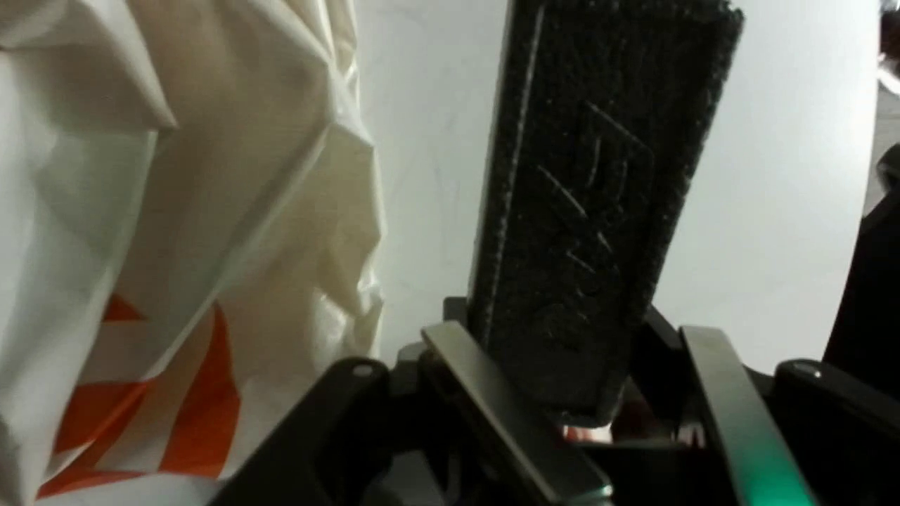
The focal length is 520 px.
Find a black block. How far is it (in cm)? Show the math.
Pixel: (598, 175)
Endpoints: (488, 164), (677, 222)
Apparent size = √((677 − 488)² + (222 − 164)²) = 198 px
True size ≈ 5.3 cm
Distance = focal length × true size ÷ apparent size = 520 × 5.3 ÷ 198 = 13.9 cm
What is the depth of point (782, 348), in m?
0.320
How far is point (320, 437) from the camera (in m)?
0.091
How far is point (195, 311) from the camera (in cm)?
18.7
